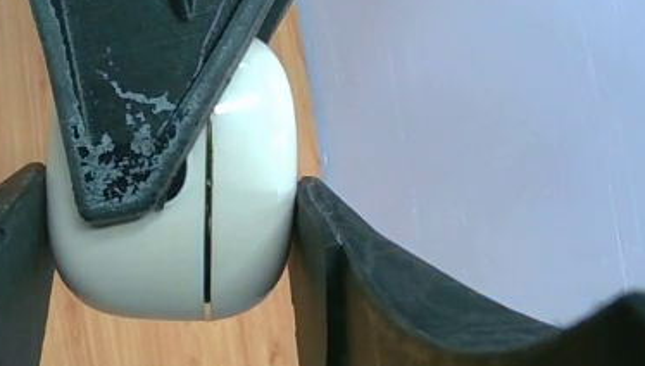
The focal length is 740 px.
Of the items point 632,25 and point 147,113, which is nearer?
point 147,113

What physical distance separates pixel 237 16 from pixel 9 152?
37.2 centimetres

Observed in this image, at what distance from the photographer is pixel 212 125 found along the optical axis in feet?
0.403

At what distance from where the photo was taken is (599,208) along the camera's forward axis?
52.8 cm

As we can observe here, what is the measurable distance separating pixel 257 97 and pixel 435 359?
70 mm

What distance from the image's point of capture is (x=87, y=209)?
4.64 inches

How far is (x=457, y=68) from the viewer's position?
22.56 inches

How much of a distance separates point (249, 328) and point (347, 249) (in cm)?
50.0

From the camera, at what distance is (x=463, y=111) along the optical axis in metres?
0.576

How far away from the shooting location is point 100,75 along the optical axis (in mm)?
115

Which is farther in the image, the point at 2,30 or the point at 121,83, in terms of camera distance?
the point at 2,30

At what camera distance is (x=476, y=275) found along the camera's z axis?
0.592m

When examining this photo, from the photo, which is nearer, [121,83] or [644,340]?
[644,340]

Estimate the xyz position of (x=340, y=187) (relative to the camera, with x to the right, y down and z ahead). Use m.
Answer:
(0.013, 0.002, 0.658)

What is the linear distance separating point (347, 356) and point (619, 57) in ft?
1.493

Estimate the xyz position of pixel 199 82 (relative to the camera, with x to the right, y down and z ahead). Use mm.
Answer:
(-20, -16, 116)

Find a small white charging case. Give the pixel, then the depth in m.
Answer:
[245,206], 0.126 m

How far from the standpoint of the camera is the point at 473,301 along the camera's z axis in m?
0.089
